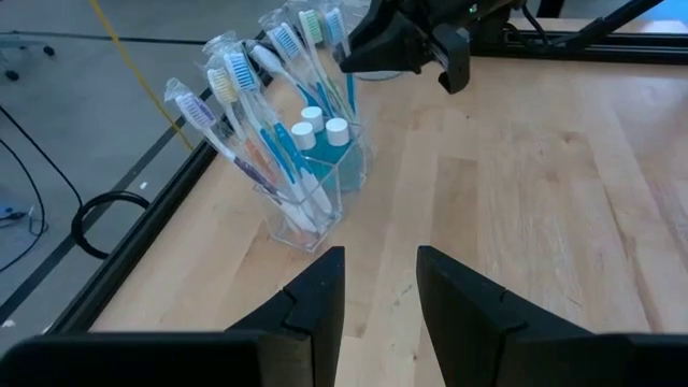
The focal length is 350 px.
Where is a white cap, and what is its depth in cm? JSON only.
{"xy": [338, 125], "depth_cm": 35.4}
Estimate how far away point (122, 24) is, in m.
3.16
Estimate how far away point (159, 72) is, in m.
2.49
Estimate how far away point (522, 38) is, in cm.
59.6
